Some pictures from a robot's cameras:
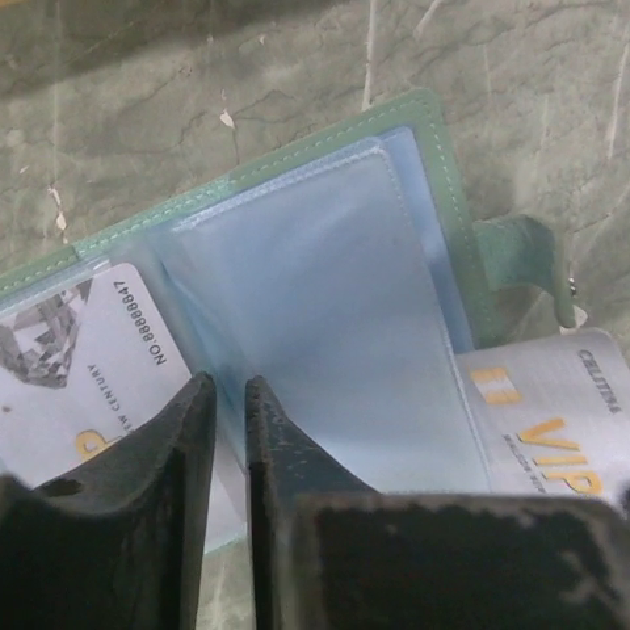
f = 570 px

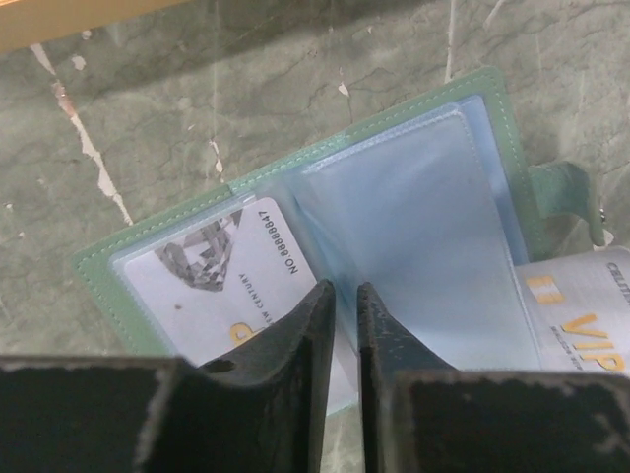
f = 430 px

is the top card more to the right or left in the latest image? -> left
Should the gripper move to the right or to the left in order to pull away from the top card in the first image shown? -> right
